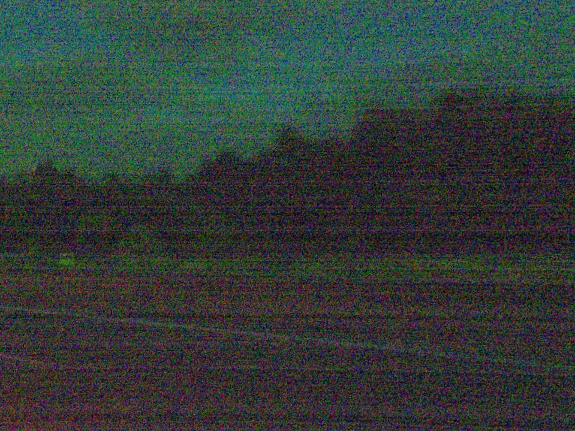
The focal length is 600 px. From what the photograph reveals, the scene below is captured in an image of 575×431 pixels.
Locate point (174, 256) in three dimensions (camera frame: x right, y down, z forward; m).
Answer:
(-10.28, 3.57, 53.40)

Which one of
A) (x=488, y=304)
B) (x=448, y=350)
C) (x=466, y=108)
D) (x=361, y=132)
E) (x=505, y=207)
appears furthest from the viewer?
(x=361, y=132)

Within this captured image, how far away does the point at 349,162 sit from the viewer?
55509 millimetres

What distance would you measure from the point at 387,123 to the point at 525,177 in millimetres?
11783

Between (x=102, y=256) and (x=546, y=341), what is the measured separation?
47.8 m

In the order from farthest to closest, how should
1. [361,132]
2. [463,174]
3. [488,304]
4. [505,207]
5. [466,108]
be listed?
[361,132]
[466,108]
[463,174]
[505,207]
[488,304]

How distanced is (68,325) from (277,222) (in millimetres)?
41495

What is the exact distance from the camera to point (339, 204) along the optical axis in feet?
173

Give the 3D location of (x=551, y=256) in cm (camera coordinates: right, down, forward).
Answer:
(1246, 196, 3207)

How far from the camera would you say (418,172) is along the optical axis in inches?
2106

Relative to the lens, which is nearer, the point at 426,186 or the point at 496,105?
the point at 426,186

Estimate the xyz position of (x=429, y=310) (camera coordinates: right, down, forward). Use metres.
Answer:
(2.14, 1.44, 9.85)

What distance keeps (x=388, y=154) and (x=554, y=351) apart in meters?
42.1

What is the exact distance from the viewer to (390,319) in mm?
10075

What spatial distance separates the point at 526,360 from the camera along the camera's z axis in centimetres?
791

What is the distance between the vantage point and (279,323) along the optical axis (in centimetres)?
1091

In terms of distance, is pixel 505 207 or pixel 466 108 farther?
pixel 466 108

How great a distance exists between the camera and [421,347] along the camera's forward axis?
8.83 metres

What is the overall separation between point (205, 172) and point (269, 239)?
3056 centimetres

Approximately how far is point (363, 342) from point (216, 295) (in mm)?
3709

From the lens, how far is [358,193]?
56728mm

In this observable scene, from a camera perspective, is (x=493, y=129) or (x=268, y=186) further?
(x=268, y=186)

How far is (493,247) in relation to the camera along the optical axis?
38.6 m
